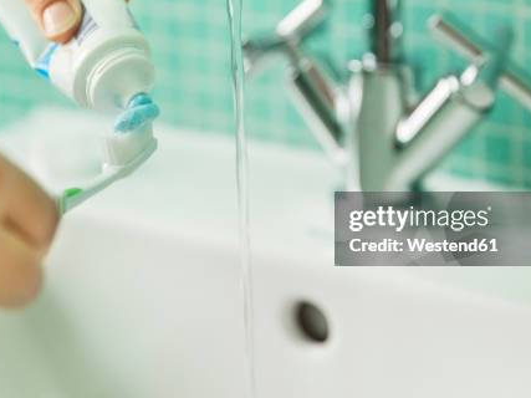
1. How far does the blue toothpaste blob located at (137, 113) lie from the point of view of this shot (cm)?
It's 68.7 cm away.
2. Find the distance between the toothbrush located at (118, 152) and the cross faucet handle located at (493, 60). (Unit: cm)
They're about 24.1 cm apart.
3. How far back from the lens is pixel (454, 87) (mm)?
It's roughly 875 mm from the lens.
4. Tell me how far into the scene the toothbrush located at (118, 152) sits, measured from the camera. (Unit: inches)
Its depth is about 27.3 in.
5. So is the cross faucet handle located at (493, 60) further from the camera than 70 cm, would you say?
yes
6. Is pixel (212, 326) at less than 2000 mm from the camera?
yes
